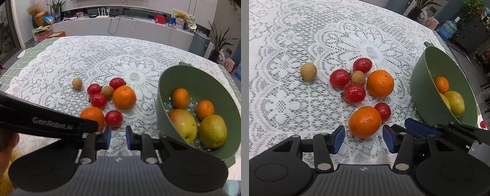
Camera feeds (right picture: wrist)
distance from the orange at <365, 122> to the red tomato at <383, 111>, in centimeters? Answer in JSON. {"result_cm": 4.6}
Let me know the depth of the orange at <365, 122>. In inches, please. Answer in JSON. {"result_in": 6.2}
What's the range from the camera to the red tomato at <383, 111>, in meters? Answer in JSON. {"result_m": 0.193}
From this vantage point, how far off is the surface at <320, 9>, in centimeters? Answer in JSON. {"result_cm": 28.6}
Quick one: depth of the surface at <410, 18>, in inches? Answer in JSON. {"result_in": 68.6}
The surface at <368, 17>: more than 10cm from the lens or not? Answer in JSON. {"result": true}
